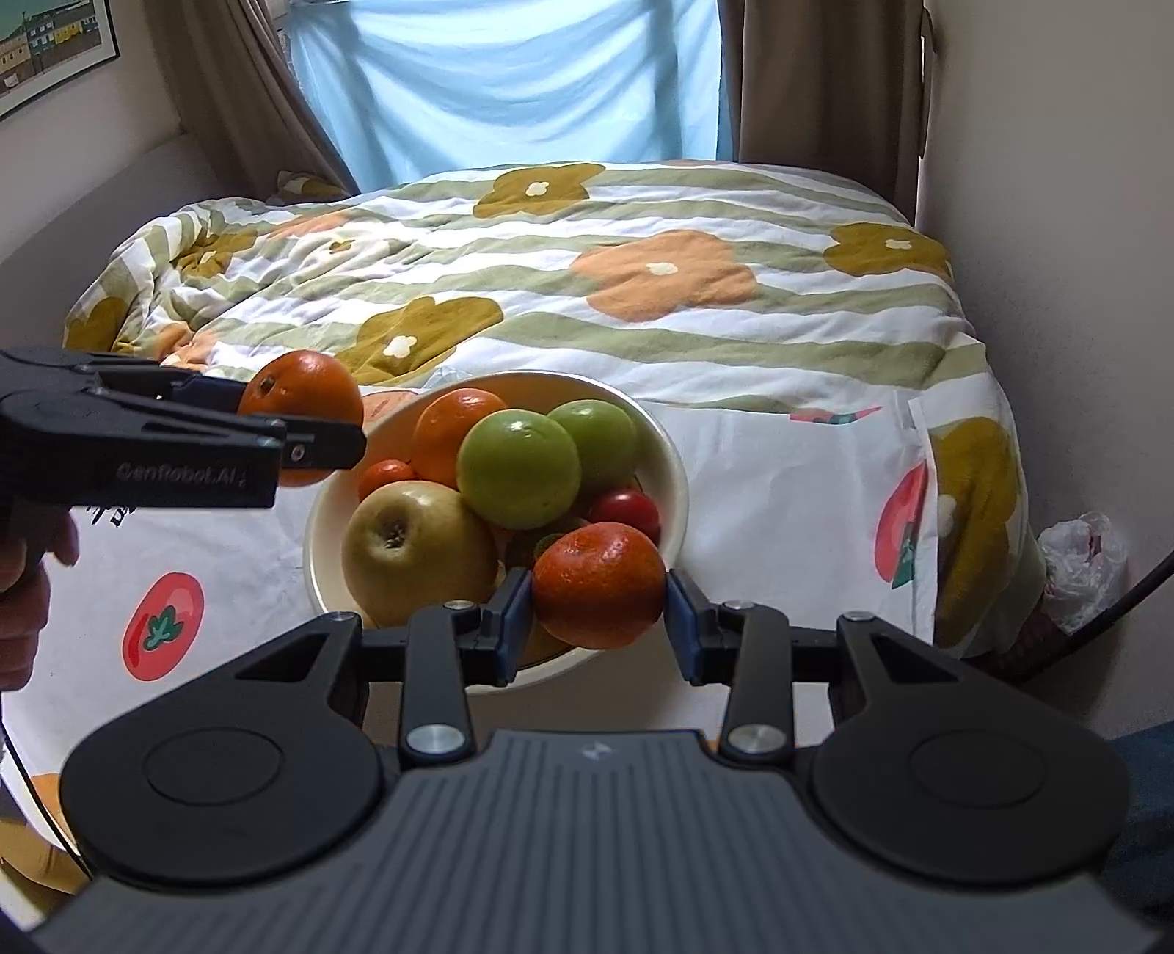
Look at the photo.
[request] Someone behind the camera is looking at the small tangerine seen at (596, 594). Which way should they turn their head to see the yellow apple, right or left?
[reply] left
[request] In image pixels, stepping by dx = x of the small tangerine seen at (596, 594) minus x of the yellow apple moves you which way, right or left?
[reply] right
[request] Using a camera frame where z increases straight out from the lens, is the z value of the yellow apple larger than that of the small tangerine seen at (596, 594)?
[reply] yes
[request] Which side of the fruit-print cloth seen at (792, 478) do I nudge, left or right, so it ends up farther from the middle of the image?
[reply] left
